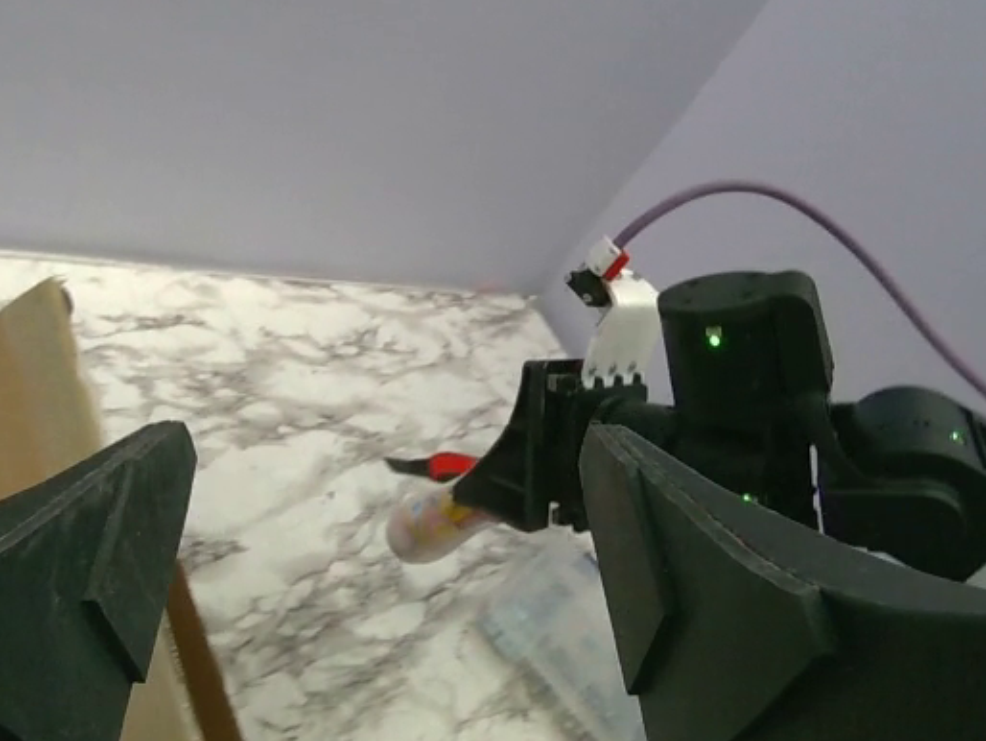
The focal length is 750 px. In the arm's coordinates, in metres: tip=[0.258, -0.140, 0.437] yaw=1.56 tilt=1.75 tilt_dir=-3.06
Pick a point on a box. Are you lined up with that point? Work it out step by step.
Box: at (6, 415)
Where the gripper would land if lowered straight down: below the picture
Gap right in the picture ≈ -0.093 m
Gap up in the picture ≈ 0.107 m
Picture right, in the arm's axes = (cos(yaw), sin(yaw)) = (cos(1.56), sin(1.56)) = (0.011, 1.000)
Picture up, in the arm's axes = (-sin(yaw), cos(yaw)) = (-1.000, 0.011)
Move = gap right × picture right + gap up × picture up = -0.093 × (0.011, 1.000) + 0.107 × (-1.000, 0.011) = (-0.108, -0.092) m
New position = tip + move = (0.258, -0.140) + (-0.108, -0.092) = (0.150, -0.232) m
Distance to move = √((-0.108)² + (-0.092)²) = 0.142 m
Lined up (within 0.02 m)? 0.142 ≥ 0.02, so no
